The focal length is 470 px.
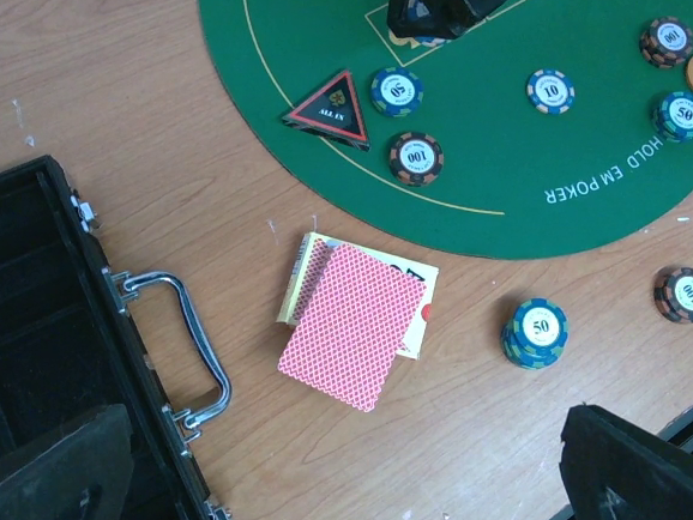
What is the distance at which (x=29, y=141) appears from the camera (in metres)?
0.33

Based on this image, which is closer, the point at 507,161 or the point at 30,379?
the point at 30,379

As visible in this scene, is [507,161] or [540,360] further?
[507,161]

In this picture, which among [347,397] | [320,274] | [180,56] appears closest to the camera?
[347,397]

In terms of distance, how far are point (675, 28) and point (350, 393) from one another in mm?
413

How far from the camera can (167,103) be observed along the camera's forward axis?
351 millimetres

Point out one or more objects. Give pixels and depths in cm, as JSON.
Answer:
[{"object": "orange-rimmed chip", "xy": [669, 38], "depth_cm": 39.9}, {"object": "table", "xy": [109, 97], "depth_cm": 34.8}, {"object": "black case", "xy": [24, 338], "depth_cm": 29.2}, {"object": "brown chip", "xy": [416, 157], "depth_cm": 35.0}, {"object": "red-backed cards", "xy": [354, 325], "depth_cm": 29.6}]

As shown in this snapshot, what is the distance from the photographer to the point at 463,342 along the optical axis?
0.34 meters

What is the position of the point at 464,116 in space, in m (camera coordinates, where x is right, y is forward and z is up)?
(0.094, 0.373, 0.113)

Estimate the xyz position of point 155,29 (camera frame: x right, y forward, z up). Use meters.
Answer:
(-0.149, 0.364, 0.180)

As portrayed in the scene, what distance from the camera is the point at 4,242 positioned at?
0.30 m

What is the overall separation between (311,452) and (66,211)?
221 mm

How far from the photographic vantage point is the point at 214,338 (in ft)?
1.04

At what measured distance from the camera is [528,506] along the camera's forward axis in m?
0.32

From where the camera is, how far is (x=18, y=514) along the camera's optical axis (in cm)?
6.2

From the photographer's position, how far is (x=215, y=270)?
0.33 meters

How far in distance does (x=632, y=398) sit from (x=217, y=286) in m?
0.31

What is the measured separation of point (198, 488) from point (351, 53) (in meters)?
0.33
